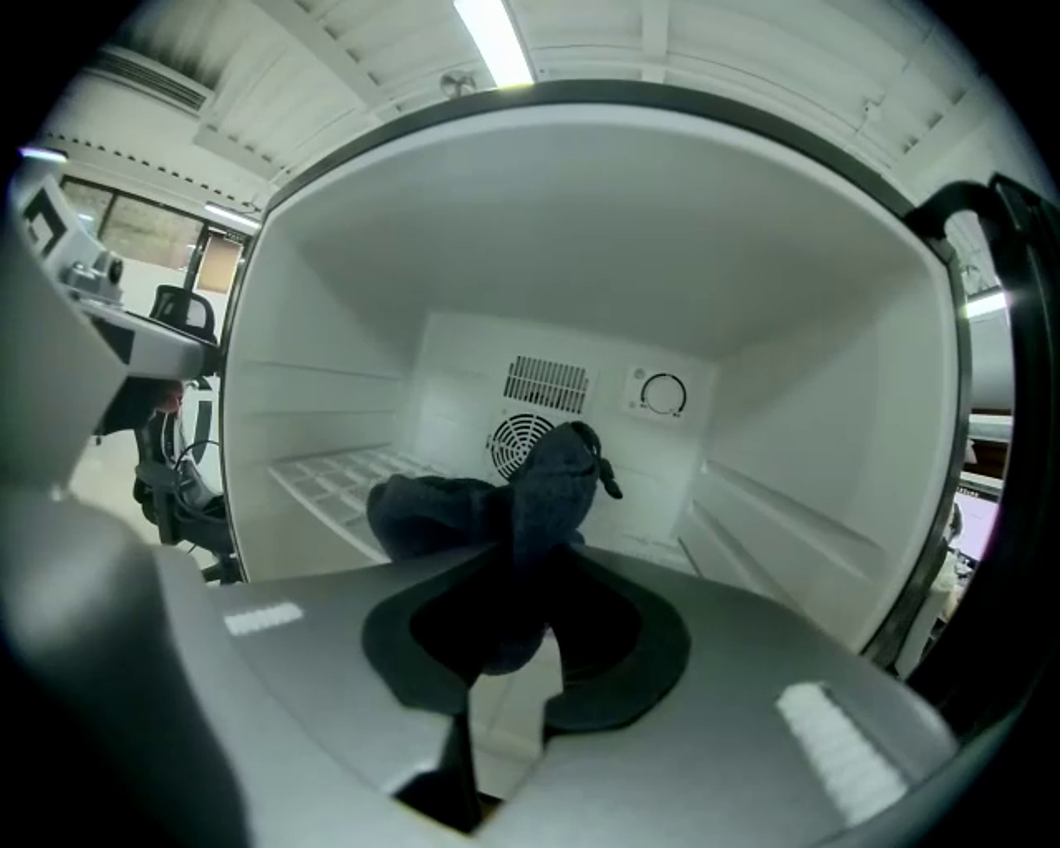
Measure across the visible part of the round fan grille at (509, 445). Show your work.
Physical size ≈ 7.1 cm
Endpoints: (494, 463), (535, 415)
Size in the image = √((535 - 494)² + (463 - 415)²) = 63 px
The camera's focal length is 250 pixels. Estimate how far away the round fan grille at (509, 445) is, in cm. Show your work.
Distance = focal length · physical size / size in the image = 250 · 7.1 / 63 = 28.2 cm
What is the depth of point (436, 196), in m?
0.091
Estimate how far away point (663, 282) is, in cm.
12.5
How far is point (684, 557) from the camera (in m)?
0.186
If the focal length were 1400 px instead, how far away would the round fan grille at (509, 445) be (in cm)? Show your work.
Distance = focal length · physical size / size in the image = 1400 · 7.1 / 63 = 157.8 cm
